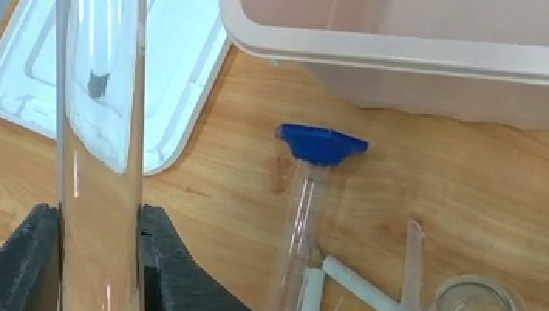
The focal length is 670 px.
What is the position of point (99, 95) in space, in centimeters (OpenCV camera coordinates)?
(-3.7, -1.3, 13.9)

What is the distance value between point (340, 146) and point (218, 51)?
134 mm

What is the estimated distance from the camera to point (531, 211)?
1.306 ft

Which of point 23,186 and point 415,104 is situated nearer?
point 415,104

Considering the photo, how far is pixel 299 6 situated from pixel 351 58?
9.1 centimetres

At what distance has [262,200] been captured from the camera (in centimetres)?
45.1

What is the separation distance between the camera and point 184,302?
91mm

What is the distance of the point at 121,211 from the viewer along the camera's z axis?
5.30 inches

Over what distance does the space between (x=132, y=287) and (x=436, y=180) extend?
0.31m

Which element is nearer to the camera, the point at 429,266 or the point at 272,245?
the point at 429,266

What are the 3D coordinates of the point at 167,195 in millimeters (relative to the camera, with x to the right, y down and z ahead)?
(-78, 29, 476)

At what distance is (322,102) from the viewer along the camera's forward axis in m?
0.46

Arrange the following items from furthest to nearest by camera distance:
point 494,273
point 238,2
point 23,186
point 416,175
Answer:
1. point 23,186
2. point 416,175
3. point 494,273
4. point 238,2

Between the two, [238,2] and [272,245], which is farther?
[272,245]

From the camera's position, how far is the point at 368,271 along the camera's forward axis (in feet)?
1.36

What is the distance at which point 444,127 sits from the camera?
42.6 cm

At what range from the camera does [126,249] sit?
0.13 metres

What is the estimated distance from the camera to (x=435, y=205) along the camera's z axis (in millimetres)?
414

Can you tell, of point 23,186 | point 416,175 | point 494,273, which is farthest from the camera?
point 23,186

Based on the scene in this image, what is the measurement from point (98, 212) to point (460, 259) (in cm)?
30.5

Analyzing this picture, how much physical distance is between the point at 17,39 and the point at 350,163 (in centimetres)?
32.3

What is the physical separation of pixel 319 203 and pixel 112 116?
30.8 centimetres

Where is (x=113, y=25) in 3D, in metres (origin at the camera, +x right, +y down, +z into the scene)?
(-0.036, -0.029, 0.146)
